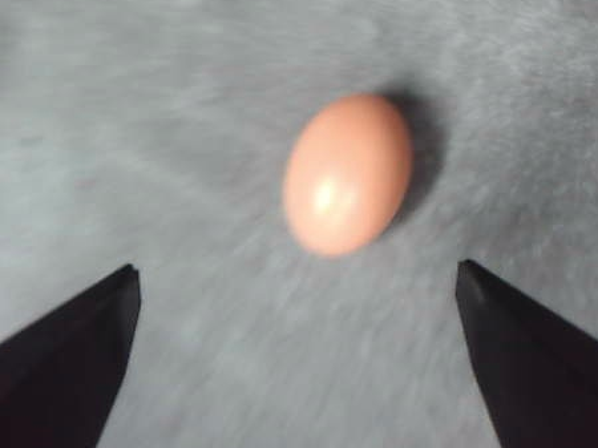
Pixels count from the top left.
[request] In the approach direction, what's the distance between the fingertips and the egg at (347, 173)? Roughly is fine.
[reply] 8 centimeters more.
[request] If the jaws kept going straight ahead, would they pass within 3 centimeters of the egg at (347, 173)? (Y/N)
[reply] Y
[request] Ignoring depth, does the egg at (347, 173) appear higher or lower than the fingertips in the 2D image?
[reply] The egg at (347, 173) is higher in the 2D image.
